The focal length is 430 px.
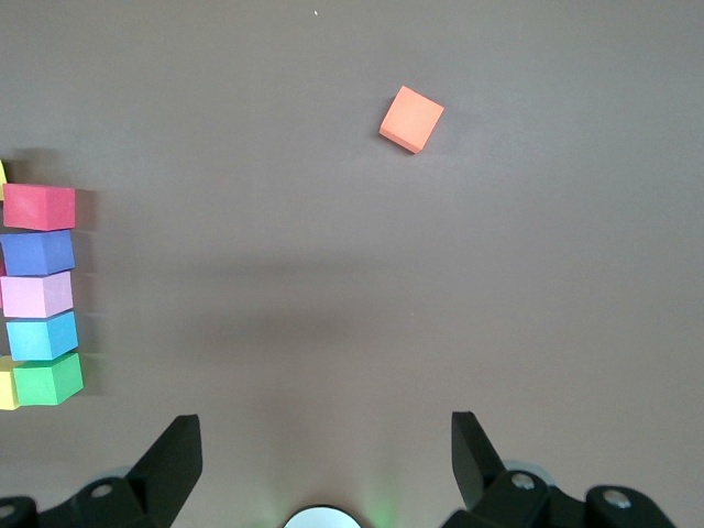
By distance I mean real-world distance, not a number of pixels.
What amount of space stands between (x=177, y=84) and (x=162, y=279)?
0.292m

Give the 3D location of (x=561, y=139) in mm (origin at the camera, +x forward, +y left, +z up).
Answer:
(601, -294, 180)

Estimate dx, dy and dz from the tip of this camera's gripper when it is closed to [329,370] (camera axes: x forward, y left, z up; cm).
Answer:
(51.1, 2.9, -10.6)

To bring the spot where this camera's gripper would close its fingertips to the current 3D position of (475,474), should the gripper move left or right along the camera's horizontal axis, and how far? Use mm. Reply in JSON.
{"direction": "right", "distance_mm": 45}

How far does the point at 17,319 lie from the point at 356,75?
611 mm

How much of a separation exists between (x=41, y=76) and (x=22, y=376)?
0.441 meters

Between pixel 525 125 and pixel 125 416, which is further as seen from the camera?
pixel 125 416

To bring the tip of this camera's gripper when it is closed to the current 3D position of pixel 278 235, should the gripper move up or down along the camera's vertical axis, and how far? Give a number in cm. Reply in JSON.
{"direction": "up", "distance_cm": 10.5}

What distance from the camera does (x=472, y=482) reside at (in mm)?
125

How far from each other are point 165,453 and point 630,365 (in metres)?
0.725

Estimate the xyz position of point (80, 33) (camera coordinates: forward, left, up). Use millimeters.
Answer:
(602, 391, 331)

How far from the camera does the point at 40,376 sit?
2.047 ft

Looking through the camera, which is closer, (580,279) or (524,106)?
(524,106)

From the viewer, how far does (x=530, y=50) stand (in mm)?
582

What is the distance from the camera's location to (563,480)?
0.692 m

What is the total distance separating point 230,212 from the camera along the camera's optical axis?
2.093ft

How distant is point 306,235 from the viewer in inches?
25.18

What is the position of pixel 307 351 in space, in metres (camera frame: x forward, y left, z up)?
(0.671, 0.074, -0.135)

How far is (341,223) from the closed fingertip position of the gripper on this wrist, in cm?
48.6

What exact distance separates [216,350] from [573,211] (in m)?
0.584

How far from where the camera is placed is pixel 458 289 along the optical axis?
25.36 inches

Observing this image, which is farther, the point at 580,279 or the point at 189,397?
the point at 189,397

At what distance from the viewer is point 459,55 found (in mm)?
587

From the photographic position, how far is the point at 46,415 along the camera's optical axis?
710 mm

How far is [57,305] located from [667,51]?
946 mm
